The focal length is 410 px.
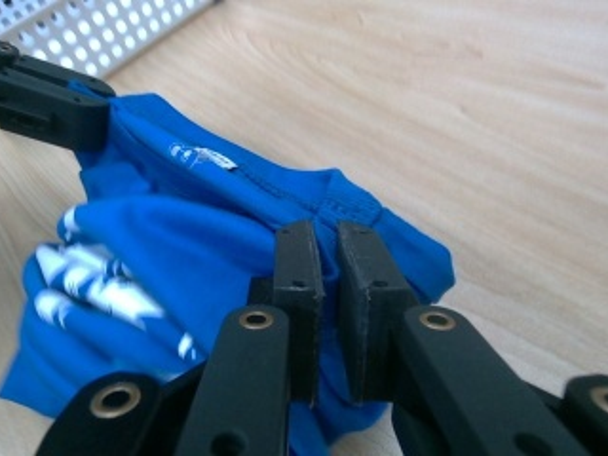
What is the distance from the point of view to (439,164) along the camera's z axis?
8.92 inches

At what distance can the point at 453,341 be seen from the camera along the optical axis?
64 mm

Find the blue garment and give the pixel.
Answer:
(200, 217)

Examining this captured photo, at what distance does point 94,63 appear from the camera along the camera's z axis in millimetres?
347

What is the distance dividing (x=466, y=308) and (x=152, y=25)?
354 millimetres

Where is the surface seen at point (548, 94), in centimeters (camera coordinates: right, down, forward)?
(13.9, -7.7, 24.0)

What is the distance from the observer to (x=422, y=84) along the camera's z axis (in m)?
0.268

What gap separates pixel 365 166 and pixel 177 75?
7.73 inches

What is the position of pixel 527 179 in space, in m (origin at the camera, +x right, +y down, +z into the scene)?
(0.111, -0.024, 0.210)

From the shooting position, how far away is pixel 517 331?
16.9 cm

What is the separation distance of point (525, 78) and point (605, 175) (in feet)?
0.268

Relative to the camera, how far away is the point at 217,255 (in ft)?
0.367

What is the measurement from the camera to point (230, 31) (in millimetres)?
363

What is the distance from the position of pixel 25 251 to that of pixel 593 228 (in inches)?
12.47

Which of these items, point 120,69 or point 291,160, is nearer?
point 291,160

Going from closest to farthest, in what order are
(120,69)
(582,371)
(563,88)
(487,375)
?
(487,375) < (582,371) < (563,88) < (120,69)

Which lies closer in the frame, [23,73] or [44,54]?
[23,73]

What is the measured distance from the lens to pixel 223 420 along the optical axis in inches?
1.92
